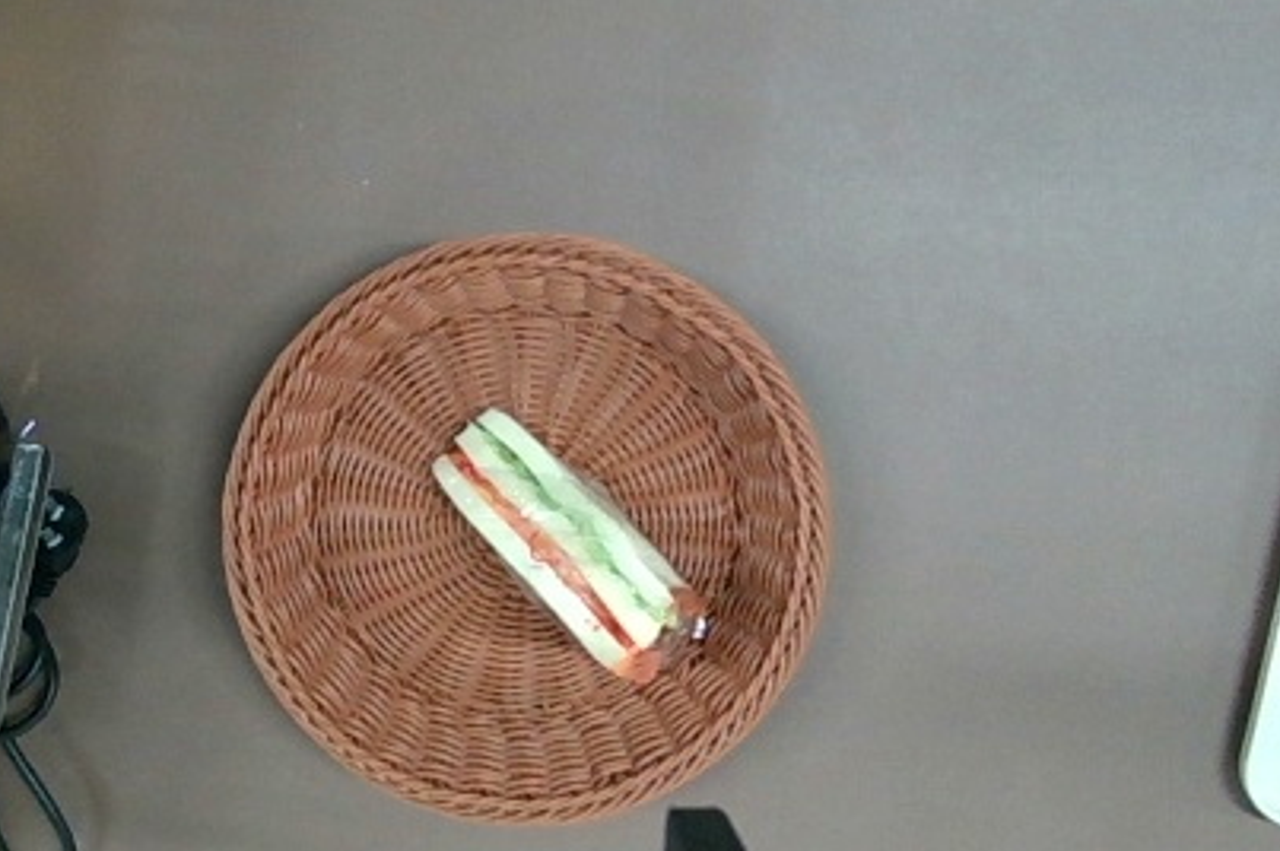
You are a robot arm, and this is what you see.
What does the round reddish-brown wicker basket @ x=373, y=585 measure across, in meters?
0.292 meters
Estimate the true distance between the sandwich @ x=566, y=547 and the round reddish-brown wicker basket @ x=373, y=585. [meters]
0.133 meters
